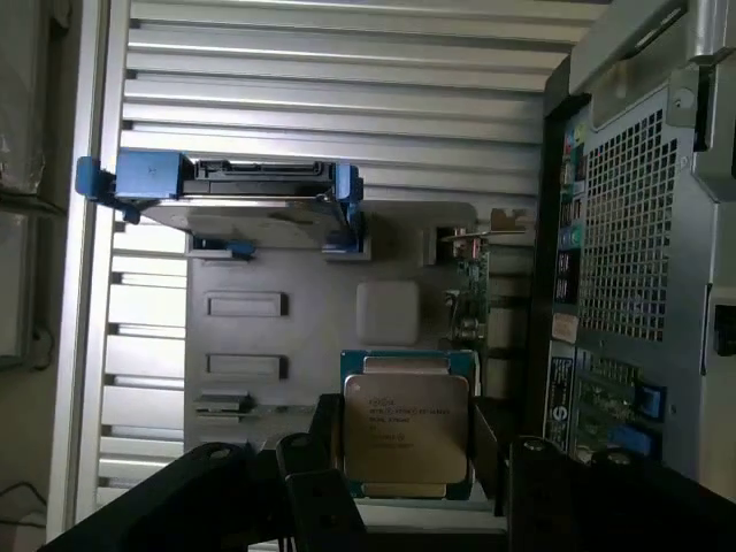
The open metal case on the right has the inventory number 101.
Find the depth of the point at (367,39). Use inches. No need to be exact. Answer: 14 inches
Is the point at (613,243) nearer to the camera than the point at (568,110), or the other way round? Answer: the point at (613,243)
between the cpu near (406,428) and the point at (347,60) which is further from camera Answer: the point at (347,60)
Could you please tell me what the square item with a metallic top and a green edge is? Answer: It is a computer processor.
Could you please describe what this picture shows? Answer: The picture shows a robot gripper holding a computer processor above a grey tray with slots, with a blue-ended computer part nearby and an open metal computer case on the right, all over a slatted metallic surface.
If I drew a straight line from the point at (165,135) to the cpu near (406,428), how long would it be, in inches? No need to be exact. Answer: 12 inches
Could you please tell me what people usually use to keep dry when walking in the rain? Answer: People usually use an umbrella or a raincoat to keep dry in the rain.
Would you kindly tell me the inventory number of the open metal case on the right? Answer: Its inventory number is 101.
